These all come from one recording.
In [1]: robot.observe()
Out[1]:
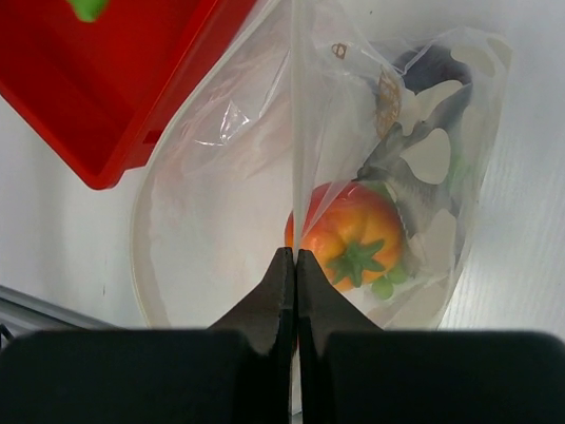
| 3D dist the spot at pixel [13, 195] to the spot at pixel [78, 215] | 112 mm. |
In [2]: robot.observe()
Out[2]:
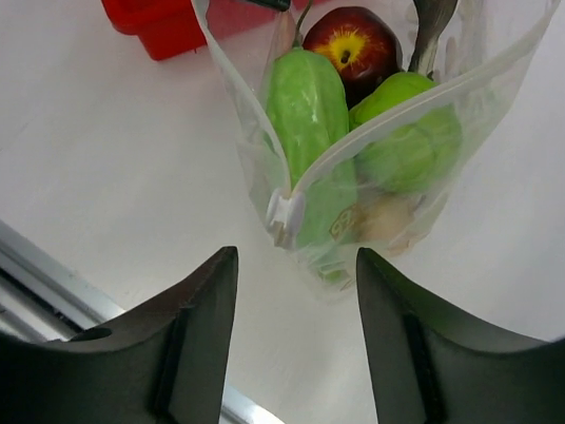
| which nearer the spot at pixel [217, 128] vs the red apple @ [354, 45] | The red apple @ [354, 45]. |
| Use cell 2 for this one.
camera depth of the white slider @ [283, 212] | 165 mm. |
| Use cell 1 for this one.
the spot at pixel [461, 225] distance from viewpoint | 335 mm. |
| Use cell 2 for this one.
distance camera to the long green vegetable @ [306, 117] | 198 mm. |
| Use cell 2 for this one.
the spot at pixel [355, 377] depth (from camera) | 341 mm. |
